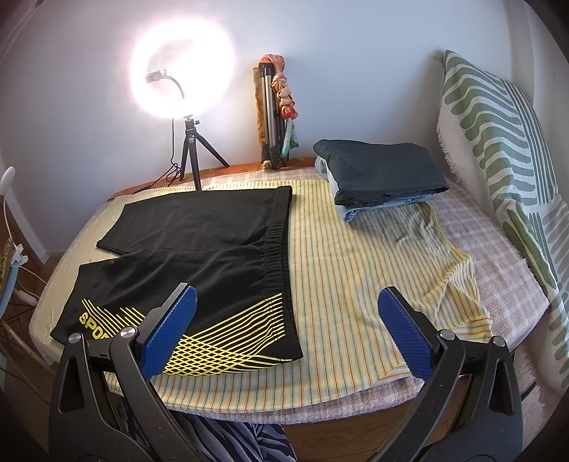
**Question:** Judging from the image, how far is the spot at pixel (238, 376) from the spot at pixel (174, 136)? (in inches)
**Answer:** Roughly 26.3 in in a straight line.

**Question:** Can you tell how far the spot at pixel (326, 180) is from the camera? (in inches)
**Answer:** It's 20.4 in away.

**Question:** From the camera, how far is the spot at pixel (108, 216)? (in inches)
**Answer:** It's roughly 20.7 in from the lens.

**Question:** In this picture, how far from the camera is the spot at pixel (405, 92)? (in inches)
**Answer:** 20.4 in.

